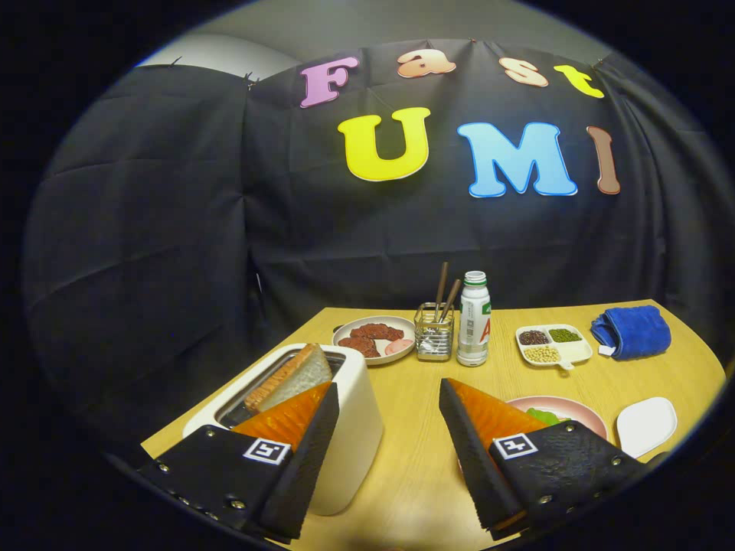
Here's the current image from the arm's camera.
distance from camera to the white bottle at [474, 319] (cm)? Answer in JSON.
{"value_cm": 39.0}
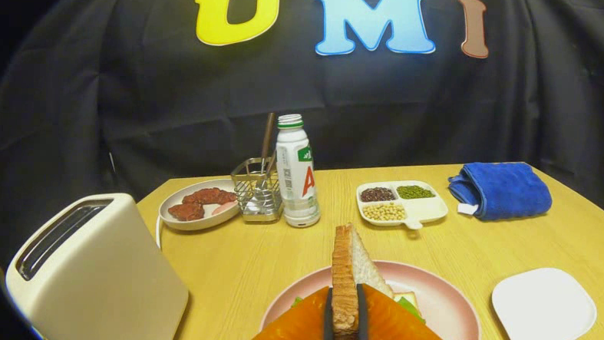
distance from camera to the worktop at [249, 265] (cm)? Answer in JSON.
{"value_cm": 33.2}
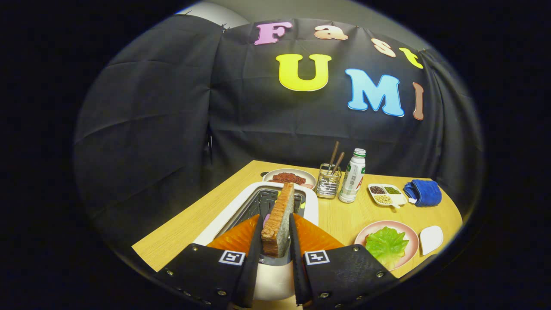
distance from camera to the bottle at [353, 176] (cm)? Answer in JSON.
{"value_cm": 38.0}
